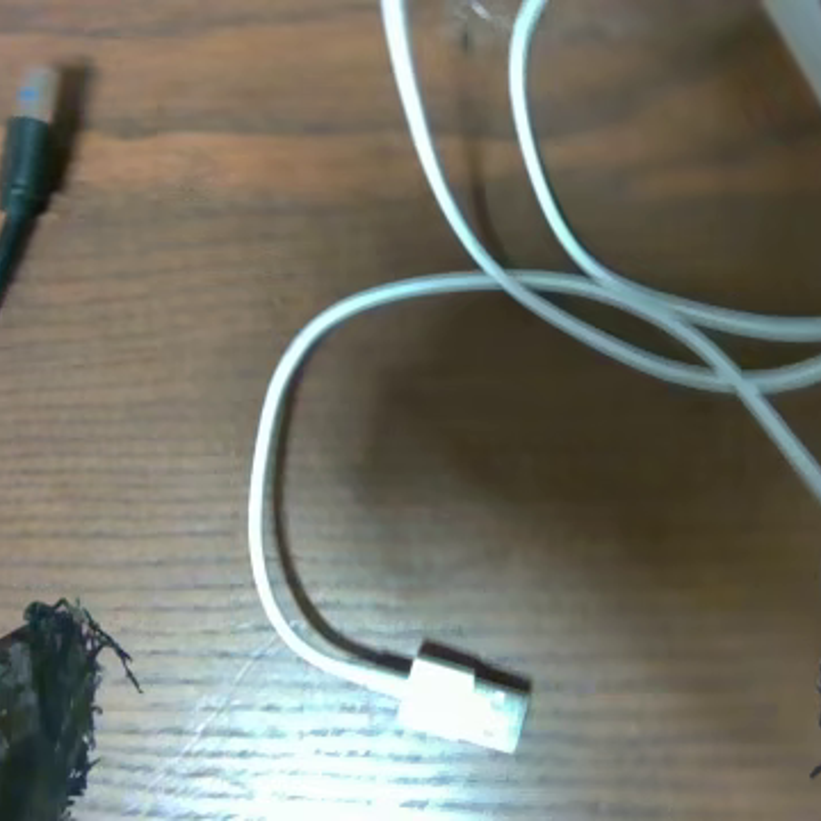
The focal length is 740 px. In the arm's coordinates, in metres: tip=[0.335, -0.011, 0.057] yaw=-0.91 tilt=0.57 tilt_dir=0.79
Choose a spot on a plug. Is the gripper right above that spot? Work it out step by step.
Plug: pixel (466, 698)
Spot straight below the gripper: (470, 608)
Offset right in the image: about -0.001 m
Offset up in the image: about -0.019 m
Image right, in the arm's axes = (cos(yaw), sin(yaw)) = (cos(-0.91), sin(-0.91)) = (0.614, -0.790)
Image up, in the arm's axes = (-sin(yaw), cos(yaw)) = (0.790, 0.614)
Move = offset right * image right + offset up * image up = -0.001 * (0.614, -0.790) + (-0.019) * (0.790, 0.614) = (-0.016, -0.011) m
Goal = tip + move = (0.335, -0.011) + (-0.016, -0.011) = (0.319, -0.022) m
Distance to move = sqrt((-0.016)^2 + (-0.011)^2) = 0.019 m
Lined up (within 0.02 m)? 0.019 < 0.02, so yes
